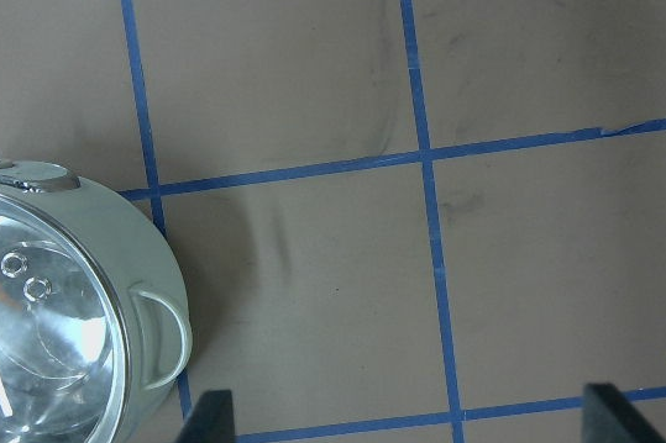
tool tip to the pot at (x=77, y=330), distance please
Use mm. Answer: 353 mm
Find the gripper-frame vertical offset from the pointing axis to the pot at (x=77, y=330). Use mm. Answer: down 73 mm
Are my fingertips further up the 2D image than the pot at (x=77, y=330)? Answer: no
